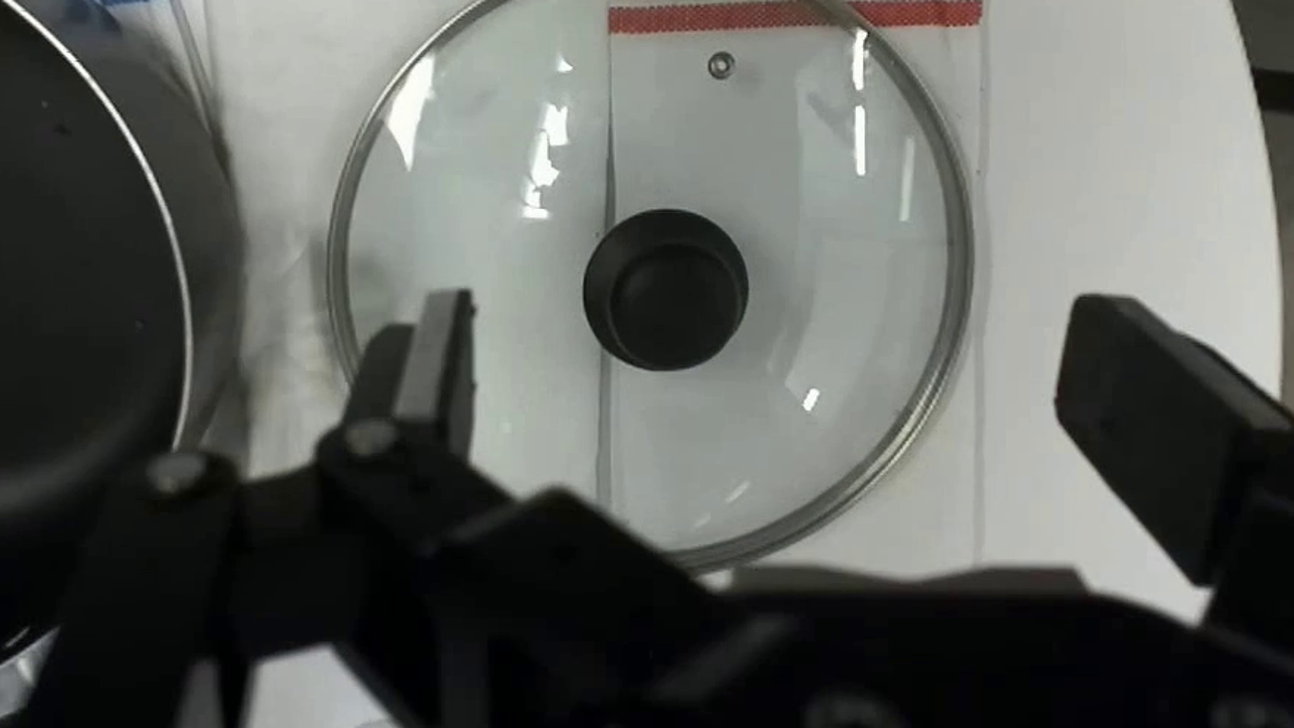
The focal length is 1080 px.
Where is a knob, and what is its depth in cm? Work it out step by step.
Position in the image: (666, 290)
Edges: (582, 283), (747, 297)
Apparent span = √((747 - 582)² + (297 - 283)²) = 166 px
True span ≈ 5.9 cm
Distance = focal length · true span / apparent span = 1080 · 5.9 / 166 = 38.4 cm
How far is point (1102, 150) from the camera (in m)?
0.429
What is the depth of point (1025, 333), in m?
0.441
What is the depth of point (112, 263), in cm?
41.2
